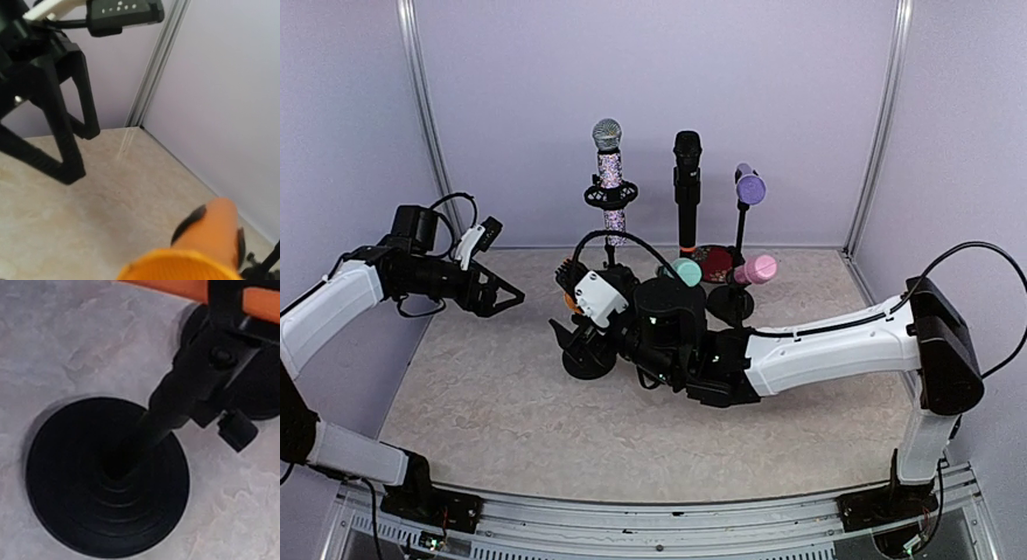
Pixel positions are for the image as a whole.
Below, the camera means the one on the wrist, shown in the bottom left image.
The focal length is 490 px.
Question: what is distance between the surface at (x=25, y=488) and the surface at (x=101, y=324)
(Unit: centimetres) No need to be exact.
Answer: 15 centimetres.

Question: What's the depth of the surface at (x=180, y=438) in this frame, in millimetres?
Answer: 365 millimetres.

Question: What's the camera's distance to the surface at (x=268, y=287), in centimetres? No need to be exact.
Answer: 13 centimetres.

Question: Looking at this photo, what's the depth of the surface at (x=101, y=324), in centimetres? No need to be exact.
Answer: 38 centimetres.

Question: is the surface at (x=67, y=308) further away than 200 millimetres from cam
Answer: Yes.

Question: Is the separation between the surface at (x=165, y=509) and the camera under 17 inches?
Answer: Yes.

